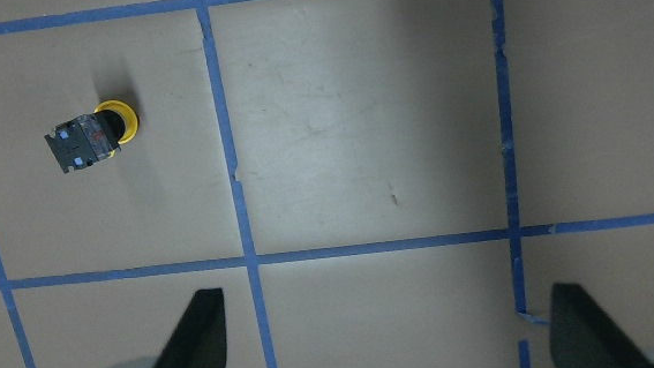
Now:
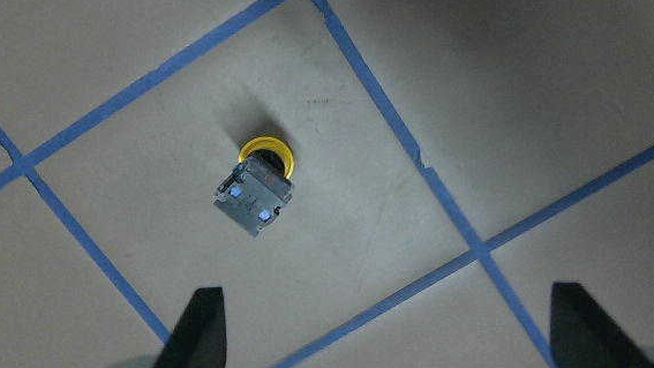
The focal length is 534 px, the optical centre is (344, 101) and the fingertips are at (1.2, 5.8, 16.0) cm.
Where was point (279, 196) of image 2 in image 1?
[95, 153]
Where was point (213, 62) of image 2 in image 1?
[106, 30]
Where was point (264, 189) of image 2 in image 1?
[85, 143]
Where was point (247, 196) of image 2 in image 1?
[71, 142]
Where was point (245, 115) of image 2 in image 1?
[114, 79]
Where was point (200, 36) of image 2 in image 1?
[104, 6]
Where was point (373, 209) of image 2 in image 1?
[184, 193]
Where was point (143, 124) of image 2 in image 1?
[34, 51]
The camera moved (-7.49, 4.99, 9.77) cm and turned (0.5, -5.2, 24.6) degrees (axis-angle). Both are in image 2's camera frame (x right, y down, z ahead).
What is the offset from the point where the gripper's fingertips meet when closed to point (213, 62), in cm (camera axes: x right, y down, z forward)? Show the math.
In image 1: (106, 30)
Lens distortion: small
With the camera's turn undone = (106, 30) rotated by (-0.5, 5.2, -24.6) degrees = (154, 129)
Parallax in y = 129 − 62 = 67 px
Pixels from centre = 129 − 101 = 28 px
Depth = (focal length × move down − pixels from centre × move ahead) ÷ parallax = (534 × 4.99 − 28 × 9.77) ÷ 67 = (2664.66 − 273.56) ÷ 67 = 2391.1 ÷ 67 = 35.7 cm
Right of the camera = (x − centre x) × depth ÷ focal length = (213 − 344) × 35.7 ÷ 534 = -8.8 cm
Down from the camera = (y − centre y) × depth ÷ focal length = (62 − 101) × 35.7 ÷ 534 = -2.6 cm
From the fingertips = (right, down, depth) − fingertips = (-8.8, -2.6, 35.7) − (1.2, 5.8, 16.0) = (-10.0, -8.4, 19.7) cm
Between the fingers? no
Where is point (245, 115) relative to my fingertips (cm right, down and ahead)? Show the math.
In image 1: (114, 79)
Lens distortion: small
With the camera's turn undone = (114, 79) rotated by (-0.5, 5.2, -24.6) degrees = (180, 169)
Parallax in x = 180 − 245 = -65 px
Pixels from centre = 180 − 344 = -164 px
Depth = (focal length × move right − pixels from centre × move ahead) ÷ parallax = (534 × (-7.49) − (-164) × 9.77) ÷ (-65) = (-3999.66 − (-1602.28)) ÷ (-65) = -2397.38 ÷ (-65) = 36.9 cm
Right of the camera = (x − centre x) × depth ÷ focal length = (245 − 344) × 36.9 ÷ 534 = -6.8 cm
Down from the camera = (y − centre y) × depth ÷ focal length = (115 − 101) × 36.9 ÷ 534 = 1.0 cm
From the fingertips = (right, down, depth) − fingertips = (-6.8, 1.0, 36.9) − (1.2, 5.8, 16.0) = (-8.0, -4.8, 20.9) cm
Between the fingers? no
